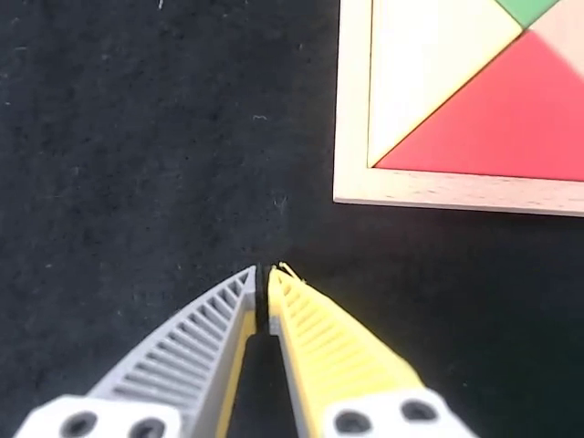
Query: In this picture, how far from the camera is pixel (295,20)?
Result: 144 mm
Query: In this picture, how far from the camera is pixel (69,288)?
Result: 136 mm
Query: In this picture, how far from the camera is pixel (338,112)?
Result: 139 mm
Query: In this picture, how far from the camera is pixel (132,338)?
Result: 135 mm
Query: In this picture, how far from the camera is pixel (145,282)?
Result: 136 mm
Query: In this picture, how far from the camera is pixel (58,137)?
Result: 142 mm
